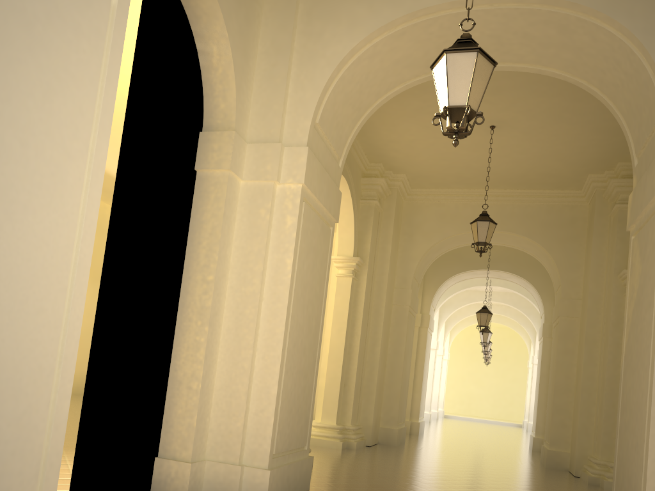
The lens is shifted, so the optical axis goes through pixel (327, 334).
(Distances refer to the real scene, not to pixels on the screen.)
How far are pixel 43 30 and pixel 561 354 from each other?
41.7 feet

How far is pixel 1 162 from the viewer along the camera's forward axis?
8.38 feet

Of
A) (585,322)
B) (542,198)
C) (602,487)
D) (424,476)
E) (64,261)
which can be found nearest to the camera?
(64,261)

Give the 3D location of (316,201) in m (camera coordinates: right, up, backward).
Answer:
(-0.14, 1.61, -6.76)

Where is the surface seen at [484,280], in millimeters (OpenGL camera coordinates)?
(6568, 2253, -23431)

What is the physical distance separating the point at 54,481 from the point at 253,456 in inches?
124

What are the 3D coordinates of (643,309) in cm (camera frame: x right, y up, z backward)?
(318, 25, -564)

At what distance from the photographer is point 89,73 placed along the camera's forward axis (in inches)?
119

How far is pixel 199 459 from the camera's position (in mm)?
5984

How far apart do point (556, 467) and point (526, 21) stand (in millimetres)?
9896

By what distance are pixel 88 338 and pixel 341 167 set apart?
14634 mm

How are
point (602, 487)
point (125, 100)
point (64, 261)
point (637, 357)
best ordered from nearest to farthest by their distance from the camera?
point (64, 261) < point (637, 357) < point (602, 487) < point (125, 100)

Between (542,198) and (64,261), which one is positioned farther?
(542,198)

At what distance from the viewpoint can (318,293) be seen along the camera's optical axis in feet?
23.5

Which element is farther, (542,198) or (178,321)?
(542,198)

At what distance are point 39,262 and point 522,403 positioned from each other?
3885cm

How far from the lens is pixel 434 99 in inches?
391

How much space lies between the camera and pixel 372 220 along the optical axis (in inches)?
513

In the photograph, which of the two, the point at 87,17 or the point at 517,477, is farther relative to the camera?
the point at 517,477

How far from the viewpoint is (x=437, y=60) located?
423 cm

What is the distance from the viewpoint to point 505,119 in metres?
10.4

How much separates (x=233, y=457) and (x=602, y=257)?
32.4 ft

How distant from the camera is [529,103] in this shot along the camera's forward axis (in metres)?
9.71
